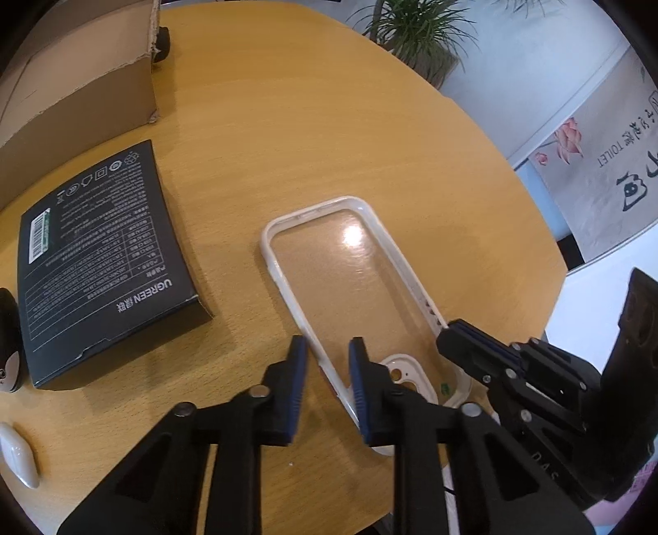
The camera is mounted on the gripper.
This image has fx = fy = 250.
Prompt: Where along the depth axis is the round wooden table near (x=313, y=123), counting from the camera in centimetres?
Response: 20.4 centimetres

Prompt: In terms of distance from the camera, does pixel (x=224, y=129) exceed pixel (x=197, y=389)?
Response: Yes

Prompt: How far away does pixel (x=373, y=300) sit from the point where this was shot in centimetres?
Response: 16.0 centimetres

